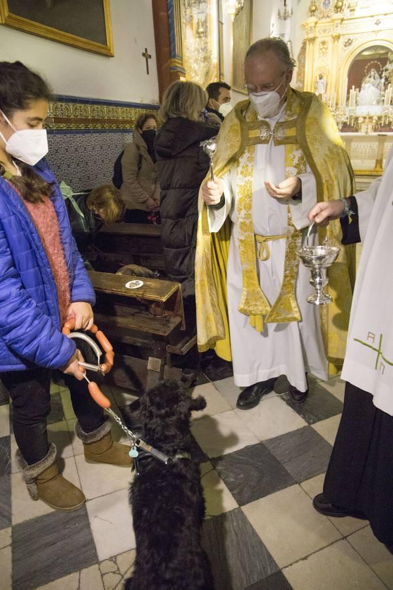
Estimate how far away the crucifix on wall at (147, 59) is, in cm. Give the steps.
Opposite edges: (143, 51), (149, 74)
Physical span ≈ 31.1 cm
Span in pixels = sqrt((149 - 143)^2 + (74 - 51)^2) = 24 px
Focal length ≈ 390 px
Distance = focal length * physical span / span in pixels = 390 * 31.1 / 24 = 505.4 cm
